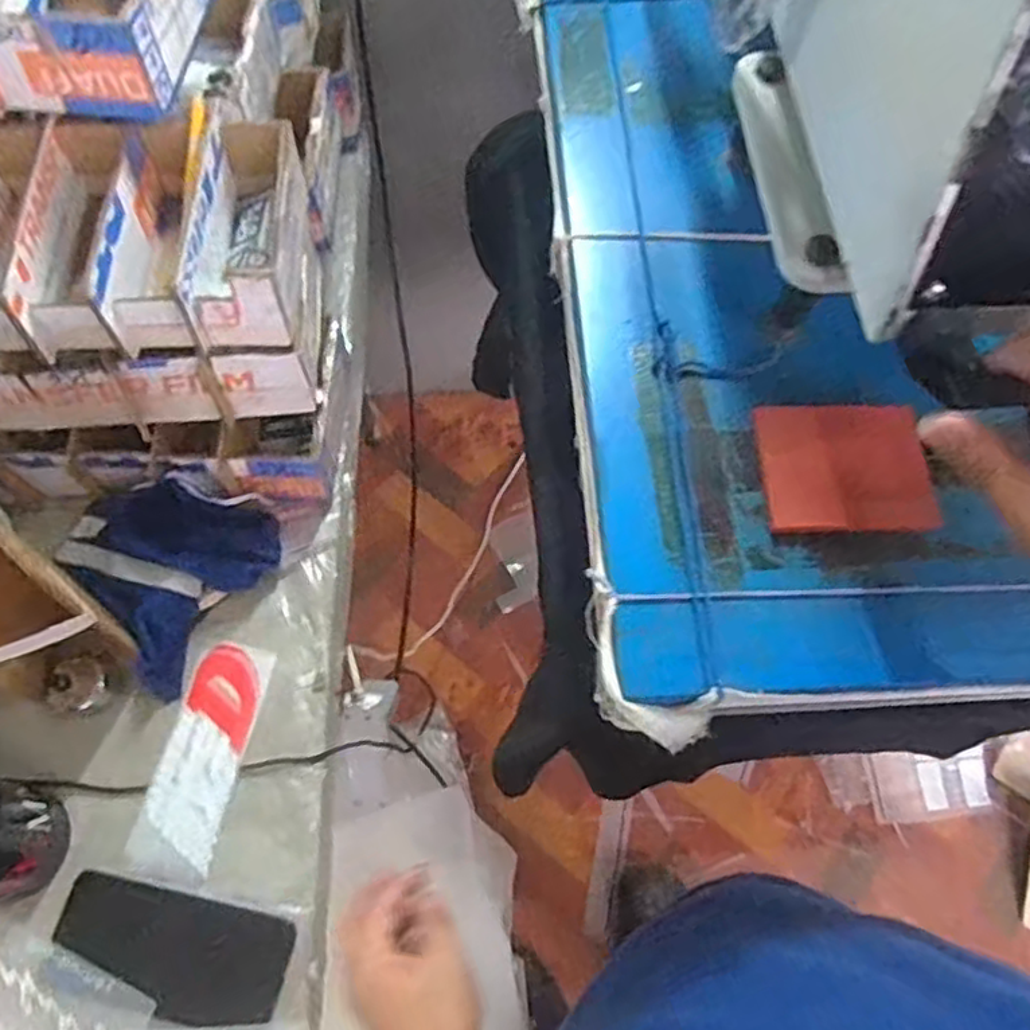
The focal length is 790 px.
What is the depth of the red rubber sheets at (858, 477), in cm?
44.0
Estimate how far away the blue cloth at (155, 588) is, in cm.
66.3
